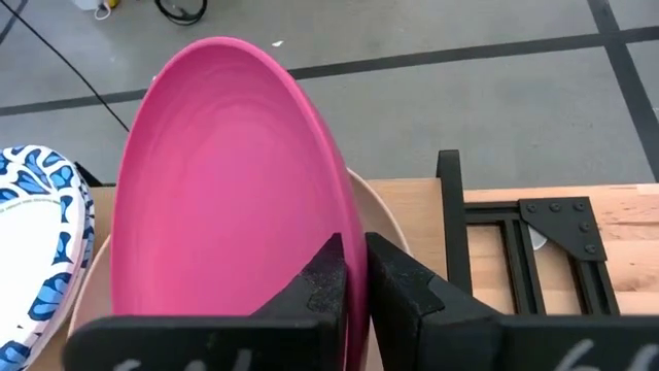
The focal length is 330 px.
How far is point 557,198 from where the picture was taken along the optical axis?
31.8 centimetres

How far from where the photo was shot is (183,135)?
0.20 m

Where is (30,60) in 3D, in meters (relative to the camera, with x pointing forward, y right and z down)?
(2.130, -1.903, -0.816)

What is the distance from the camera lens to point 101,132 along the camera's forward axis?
1702 mm

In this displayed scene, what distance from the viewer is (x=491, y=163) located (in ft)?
4.01

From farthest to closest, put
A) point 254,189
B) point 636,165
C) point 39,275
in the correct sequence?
point 636,165, point 39,275, point 254,189

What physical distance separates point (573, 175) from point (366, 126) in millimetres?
761

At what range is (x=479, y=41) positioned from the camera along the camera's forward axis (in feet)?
4.79

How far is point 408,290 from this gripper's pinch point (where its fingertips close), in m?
0.04

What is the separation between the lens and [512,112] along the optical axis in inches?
50.77

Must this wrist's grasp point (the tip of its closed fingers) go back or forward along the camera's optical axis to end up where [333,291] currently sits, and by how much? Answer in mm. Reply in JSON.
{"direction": "back", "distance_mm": 41}

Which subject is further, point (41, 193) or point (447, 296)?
point (41, 193)

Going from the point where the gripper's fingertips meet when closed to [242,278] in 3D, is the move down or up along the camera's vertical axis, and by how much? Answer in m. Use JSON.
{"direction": "down", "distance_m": 0.028}

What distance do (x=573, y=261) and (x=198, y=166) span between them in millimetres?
329

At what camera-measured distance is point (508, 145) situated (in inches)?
48.71

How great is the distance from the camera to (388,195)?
22.5 cm

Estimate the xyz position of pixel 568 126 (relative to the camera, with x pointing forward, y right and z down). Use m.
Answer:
(1.223, 0.888, -0.227)

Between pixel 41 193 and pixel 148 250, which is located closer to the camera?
pixel 148 250

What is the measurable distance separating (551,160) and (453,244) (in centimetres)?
124.3

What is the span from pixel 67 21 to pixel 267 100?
2904mm

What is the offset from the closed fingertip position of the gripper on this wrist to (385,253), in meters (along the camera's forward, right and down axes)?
(-0.019, 0.005, -0.001)

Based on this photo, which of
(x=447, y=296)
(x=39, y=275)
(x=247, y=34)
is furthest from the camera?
(x=247, y=34)

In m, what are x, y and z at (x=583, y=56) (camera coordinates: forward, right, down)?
(1.328, 1.023, -0.526)

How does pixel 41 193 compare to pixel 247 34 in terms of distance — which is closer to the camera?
pixel 41 193

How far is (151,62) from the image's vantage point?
6.061ft

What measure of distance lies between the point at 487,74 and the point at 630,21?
0.60 meters

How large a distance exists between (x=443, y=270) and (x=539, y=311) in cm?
16.2
